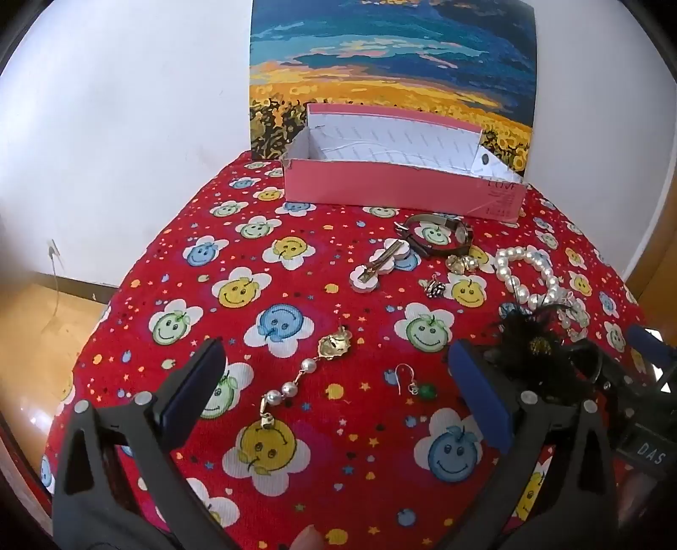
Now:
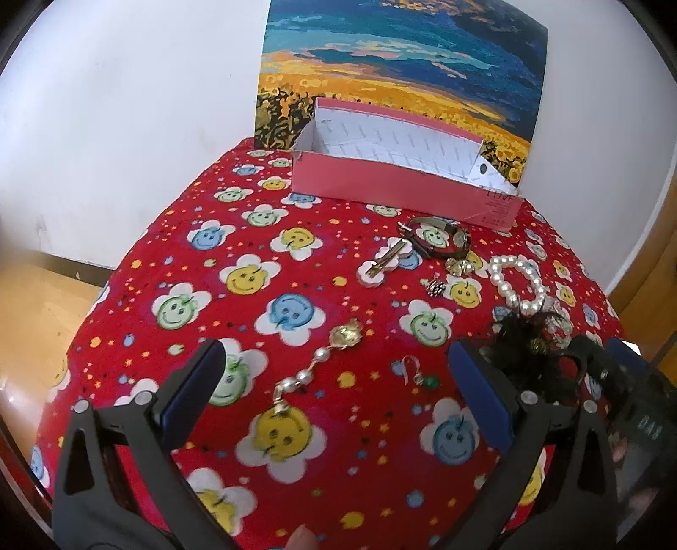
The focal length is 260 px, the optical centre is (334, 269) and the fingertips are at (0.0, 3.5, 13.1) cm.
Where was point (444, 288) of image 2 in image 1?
[444, 288]
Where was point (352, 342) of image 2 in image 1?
[340, 352]
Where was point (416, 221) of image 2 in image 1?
[415, 219]
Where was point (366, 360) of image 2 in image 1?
[356, 370]
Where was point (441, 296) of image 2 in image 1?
[441, 297]
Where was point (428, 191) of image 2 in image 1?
[427, 187]
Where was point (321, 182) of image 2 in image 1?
[314, 188]
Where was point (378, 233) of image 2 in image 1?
[374, 235]
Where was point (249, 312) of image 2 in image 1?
[239, 325]
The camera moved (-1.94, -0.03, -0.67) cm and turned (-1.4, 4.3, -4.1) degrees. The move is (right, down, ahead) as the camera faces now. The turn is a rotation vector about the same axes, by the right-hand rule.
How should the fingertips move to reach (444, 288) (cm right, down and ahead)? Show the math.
Match in image 1: (444, 288)
Lens distortion: small
Corrected for the turn = (444, 288) rotated by (1.4, -4.3, 4.1) degrees = (420, 288)
Shift in x = 420 - 444 = -24 px
Pixels from centre = 420 - 334 = 86 px
Depth = (focal length * move right - pixels from centre * move ahead) / shift = (260 * (-1.94) - 86 * (-0.67)) / (-24) = (-504.4 - (-57.62)) / (-24) = -446.78 / (-24) = 18.6 cm
Right of the camera: about 8.4 cm
Down from the camera: about 1.4 cm
From the fingertips = (right, down, depth) - fingertips = (8.4, 1.4, 18.6) - (0.0, 3.5, 13.1) = (8.4, -2.1, 5.5) cm
Would the fingertips close on that exact spot? no
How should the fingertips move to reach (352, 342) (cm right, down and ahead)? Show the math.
Match in image 1: (340, 352)
Lens distortion: small
Corrected for the turn = (340, 352) rotated by (1.4, -4.3, 4.1) degrees = (315, 345)
Shift in x = 315 - 352 = -37 px
Pixels from centre = 315 - 334 = -19 px
Depth = (focal length * move right - pixels from centre * move ahead) / shift = (260 * (-1.94) - (-19) * (-0.67)) / (-37) = (-504.4 - 12.73) / (-37) = -517.13 / (-37) = 14.0 cm
Right of the camera = (x - centre x) * depth / focal length = (352 - 334) * 14.0 / 260 = 1.0 cm
Down from the camera = (y - centre y) * depth / focal length = (342 - 269) * 14.0 / 260 = 3.9 cm
From the fingertips = (right, down, depth) - fingertips = (1.0, 3.9, 14.0) - (0.0, 3.5, 13.1) = (1.0, 0.4, 0.9) cm
Would the fingertips close on that exact spot? maybe
